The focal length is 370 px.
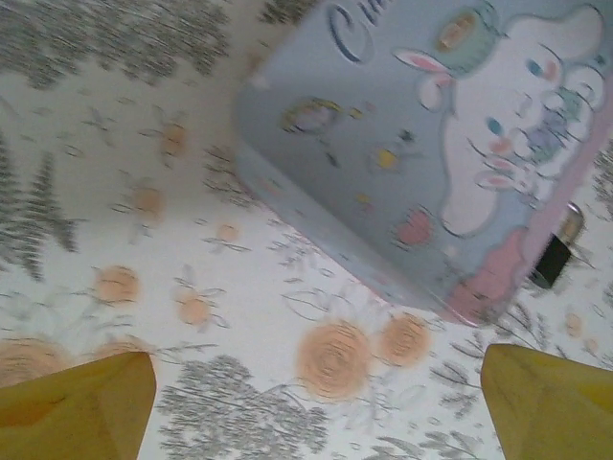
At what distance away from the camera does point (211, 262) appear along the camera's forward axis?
19.1 cm

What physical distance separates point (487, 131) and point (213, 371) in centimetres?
16.6

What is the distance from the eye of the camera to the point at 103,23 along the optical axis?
0.622 feet

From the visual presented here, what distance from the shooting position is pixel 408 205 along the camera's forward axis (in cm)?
13.6

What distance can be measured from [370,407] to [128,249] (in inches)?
5.95

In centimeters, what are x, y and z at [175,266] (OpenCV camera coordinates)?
(-6.7, 1.8, 18.7)

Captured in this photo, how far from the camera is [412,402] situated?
208 millimetres

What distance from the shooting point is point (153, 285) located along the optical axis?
7.22 inches

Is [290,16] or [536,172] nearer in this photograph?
[536,172]

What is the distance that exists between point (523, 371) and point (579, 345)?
0.682 feet

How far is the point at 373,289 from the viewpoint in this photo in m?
0.204

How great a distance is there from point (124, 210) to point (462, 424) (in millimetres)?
219

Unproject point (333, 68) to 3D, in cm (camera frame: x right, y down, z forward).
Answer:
(0.9, -5.8, 13.3)

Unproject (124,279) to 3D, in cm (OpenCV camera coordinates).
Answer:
(-9.0, 2.4, 18.1)

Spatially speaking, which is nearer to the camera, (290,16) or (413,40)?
(413,40)

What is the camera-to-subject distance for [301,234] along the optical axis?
203 mm

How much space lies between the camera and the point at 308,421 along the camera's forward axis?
0.194 m

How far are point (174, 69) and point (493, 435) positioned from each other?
27.4cm

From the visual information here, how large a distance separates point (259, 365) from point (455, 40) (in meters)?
0.173

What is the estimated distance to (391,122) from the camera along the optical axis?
0.138 m
